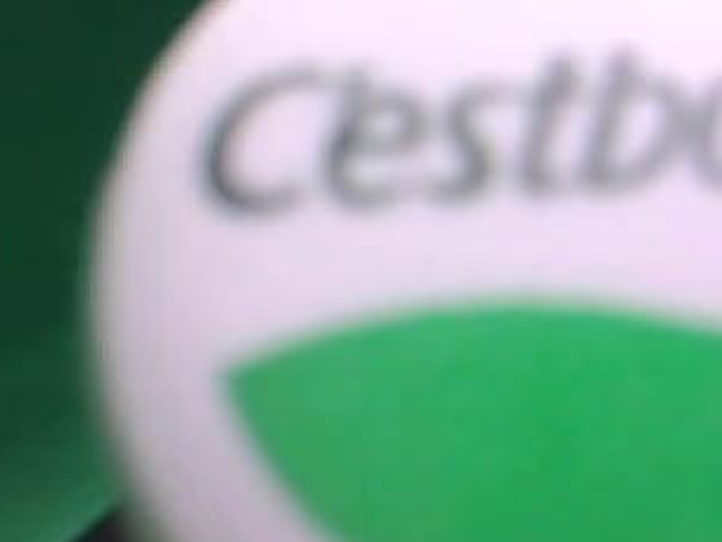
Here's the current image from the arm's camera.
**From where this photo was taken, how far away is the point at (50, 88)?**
~0.475 metres

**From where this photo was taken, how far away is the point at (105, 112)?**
~0.466 metres

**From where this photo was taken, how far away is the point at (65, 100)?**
~0.471 metres

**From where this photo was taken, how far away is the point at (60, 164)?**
~0.458 metres

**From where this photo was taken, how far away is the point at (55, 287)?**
~0.432 metres

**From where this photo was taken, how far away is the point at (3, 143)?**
~0.465 metres

